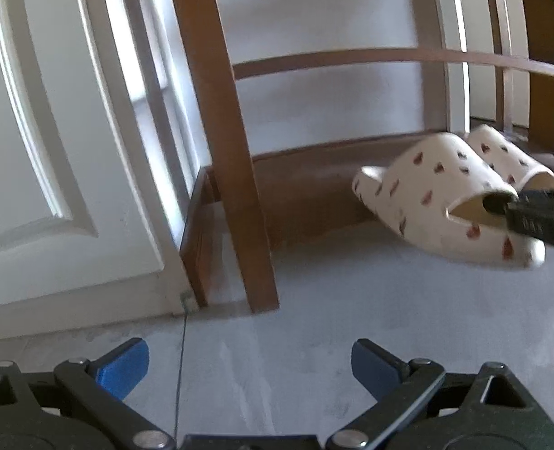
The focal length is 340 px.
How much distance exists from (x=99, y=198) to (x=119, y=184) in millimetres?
28

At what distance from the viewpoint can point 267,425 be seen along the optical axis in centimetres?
26.9

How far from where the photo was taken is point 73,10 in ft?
0.75

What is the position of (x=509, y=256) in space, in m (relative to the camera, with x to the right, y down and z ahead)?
(0.166, 0.017, 0.198)

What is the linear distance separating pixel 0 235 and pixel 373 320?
1.539 ft

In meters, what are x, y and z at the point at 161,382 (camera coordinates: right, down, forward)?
(-0.127, 0.172, 0.326)

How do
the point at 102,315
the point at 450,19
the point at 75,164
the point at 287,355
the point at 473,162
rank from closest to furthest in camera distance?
the point at 473,162, the point at 75,164, the point at 287,355, the point at 102,315, the point at 450,19

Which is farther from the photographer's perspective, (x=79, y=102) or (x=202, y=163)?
(x=202, y=163)

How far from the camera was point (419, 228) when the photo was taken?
25.3cm

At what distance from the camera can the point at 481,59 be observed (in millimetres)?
313

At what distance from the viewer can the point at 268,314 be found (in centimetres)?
40.4

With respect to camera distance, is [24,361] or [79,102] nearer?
[79,102]

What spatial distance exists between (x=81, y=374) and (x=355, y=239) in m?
0.48

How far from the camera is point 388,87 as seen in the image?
27.00 inches

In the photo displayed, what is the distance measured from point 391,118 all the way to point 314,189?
0.38 m

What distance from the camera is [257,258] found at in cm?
37.3

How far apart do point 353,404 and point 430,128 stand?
68.8cm

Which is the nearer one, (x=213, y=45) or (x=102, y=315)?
(x=213, y=45)

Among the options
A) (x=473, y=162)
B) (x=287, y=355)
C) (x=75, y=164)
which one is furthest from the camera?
(x=287, y=355)

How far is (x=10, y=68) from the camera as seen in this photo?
23.5 cm

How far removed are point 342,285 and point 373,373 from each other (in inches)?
12.89

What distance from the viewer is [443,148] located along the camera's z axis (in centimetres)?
26.8

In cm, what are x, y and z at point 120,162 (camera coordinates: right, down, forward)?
(-15.5, -6.6, 31.0)
